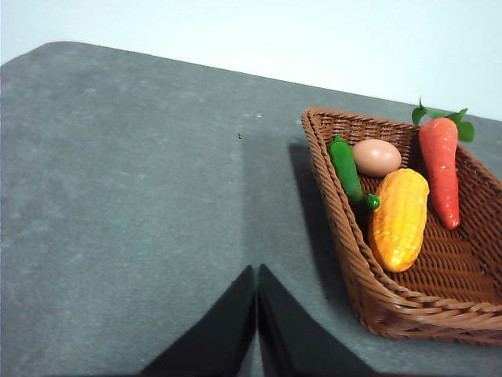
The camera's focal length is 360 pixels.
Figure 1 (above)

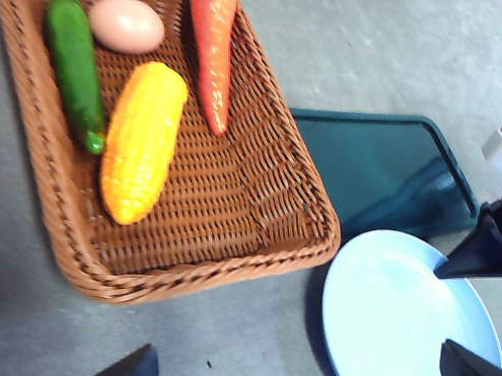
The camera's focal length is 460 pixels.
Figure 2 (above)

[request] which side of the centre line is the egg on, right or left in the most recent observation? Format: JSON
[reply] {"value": "left"}
